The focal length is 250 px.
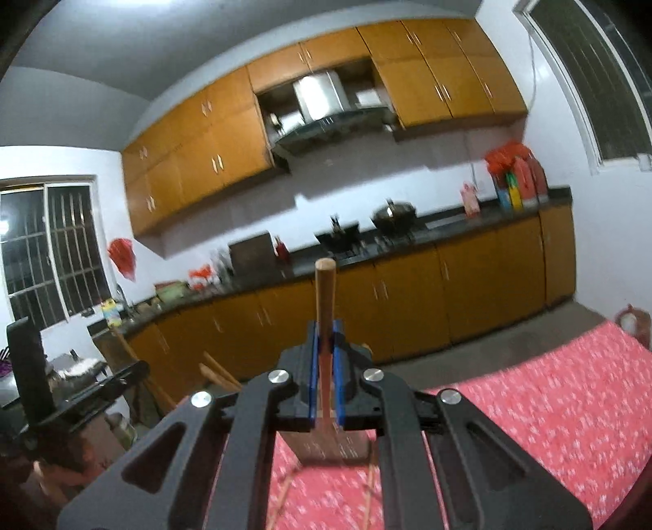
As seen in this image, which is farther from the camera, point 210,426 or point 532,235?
point 532,235

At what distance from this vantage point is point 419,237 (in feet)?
4.72

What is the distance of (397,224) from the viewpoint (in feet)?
5.06

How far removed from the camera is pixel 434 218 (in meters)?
1.78

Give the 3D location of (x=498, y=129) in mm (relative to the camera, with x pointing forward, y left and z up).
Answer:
(1524, -1485, 1166)

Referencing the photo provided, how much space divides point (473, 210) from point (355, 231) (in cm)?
93.7

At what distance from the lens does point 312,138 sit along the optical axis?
1.56 metres

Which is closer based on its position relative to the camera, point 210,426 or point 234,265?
point 210,426

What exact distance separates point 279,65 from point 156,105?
1410 millimetres

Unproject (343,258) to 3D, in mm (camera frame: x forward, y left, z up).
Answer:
(1489, -108, 45)

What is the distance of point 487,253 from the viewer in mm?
1256

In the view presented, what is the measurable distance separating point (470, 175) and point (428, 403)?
210.2 centimetres

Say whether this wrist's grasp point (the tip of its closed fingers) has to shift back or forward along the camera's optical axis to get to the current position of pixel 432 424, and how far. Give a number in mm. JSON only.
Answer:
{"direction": "back", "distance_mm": 70}

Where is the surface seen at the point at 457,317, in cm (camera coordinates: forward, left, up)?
(136.9, -81.4, -31.7)

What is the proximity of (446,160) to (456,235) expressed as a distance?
0.81 metres

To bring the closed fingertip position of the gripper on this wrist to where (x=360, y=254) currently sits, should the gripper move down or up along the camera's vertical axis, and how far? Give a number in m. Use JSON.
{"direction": "up", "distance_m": 0.107}

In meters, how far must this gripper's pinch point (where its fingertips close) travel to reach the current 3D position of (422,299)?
1.38

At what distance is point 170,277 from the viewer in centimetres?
233.2

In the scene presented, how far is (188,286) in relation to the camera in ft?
7.13

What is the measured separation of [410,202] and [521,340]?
4.240 feet

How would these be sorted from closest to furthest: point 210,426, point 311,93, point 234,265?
point 210,426, point 311,93, point 234,265

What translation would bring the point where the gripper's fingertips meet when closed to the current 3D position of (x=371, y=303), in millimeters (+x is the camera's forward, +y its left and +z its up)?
(1305, -269, -183)

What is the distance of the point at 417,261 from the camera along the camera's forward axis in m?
1.34

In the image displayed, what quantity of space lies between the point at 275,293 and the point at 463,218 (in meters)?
1.40

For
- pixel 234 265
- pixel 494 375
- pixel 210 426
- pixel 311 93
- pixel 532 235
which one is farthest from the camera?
pixel 234 265

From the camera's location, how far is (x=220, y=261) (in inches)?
80.85

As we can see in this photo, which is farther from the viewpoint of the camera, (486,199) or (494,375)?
(486,199)
